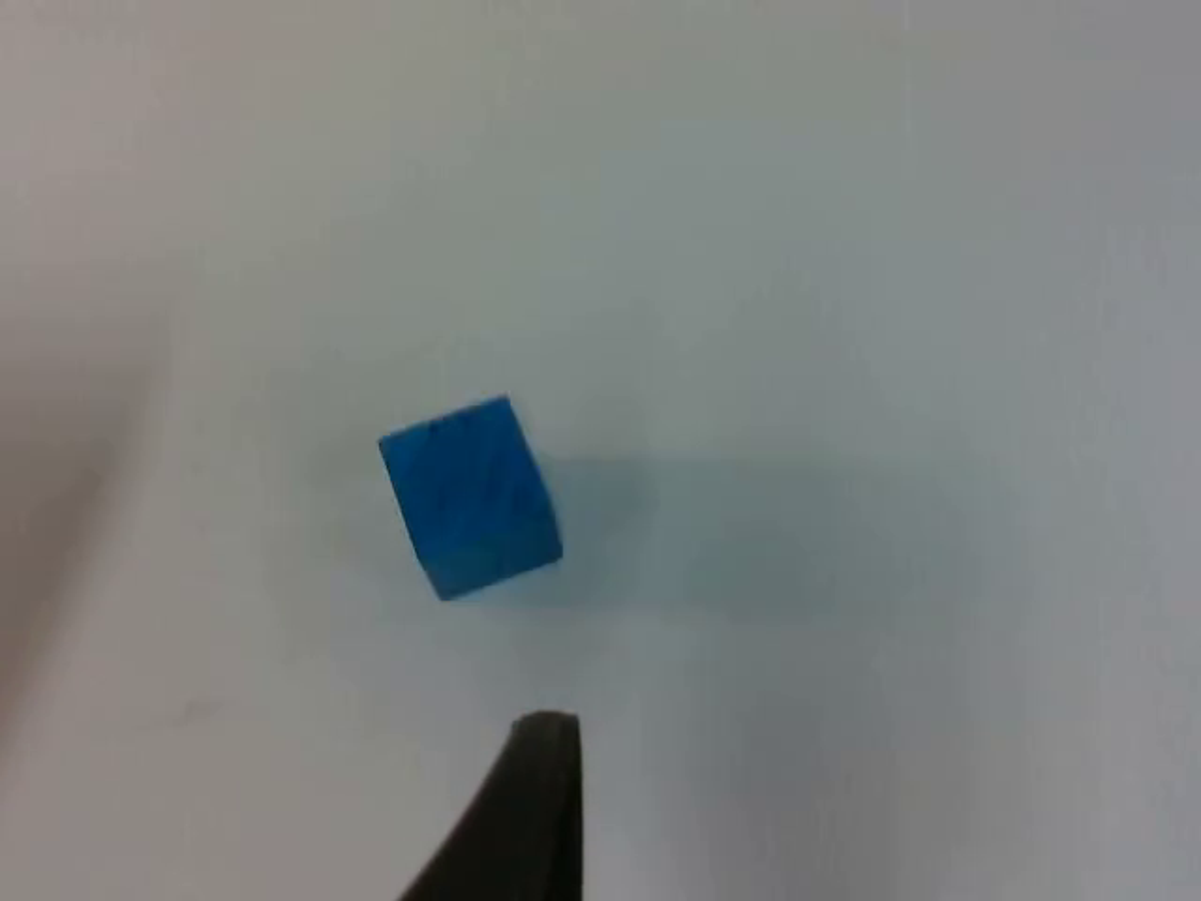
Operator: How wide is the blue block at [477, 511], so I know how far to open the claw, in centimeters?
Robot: 4.7cm
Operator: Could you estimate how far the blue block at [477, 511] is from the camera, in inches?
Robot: 15.1in
